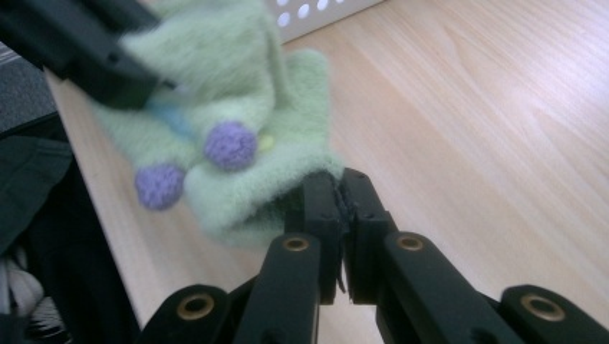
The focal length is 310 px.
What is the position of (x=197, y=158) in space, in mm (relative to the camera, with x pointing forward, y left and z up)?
(103, 35, 4)

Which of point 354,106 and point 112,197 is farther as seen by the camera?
point 354,106

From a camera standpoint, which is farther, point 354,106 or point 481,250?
point 354,106

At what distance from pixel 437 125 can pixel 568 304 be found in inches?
6.03

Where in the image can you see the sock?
(236,136)

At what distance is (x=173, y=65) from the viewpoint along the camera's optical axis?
0.315 feet

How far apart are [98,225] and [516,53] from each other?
334 mm

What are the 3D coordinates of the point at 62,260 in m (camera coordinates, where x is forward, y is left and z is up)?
(0.225, 0.176, -0.064)

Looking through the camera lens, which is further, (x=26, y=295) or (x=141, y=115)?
(x=26, y=295)

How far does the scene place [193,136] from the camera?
0.102 metres

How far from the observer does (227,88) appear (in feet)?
0.340

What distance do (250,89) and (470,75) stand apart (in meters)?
0.171

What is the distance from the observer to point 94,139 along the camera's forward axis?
0.184m

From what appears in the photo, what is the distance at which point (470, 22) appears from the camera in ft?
0.766

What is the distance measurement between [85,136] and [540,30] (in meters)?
0.322

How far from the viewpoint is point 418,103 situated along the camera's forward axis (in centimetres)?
20.0

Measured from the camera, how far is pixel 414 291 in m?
0.055

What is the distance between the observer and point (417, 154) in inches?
7.25
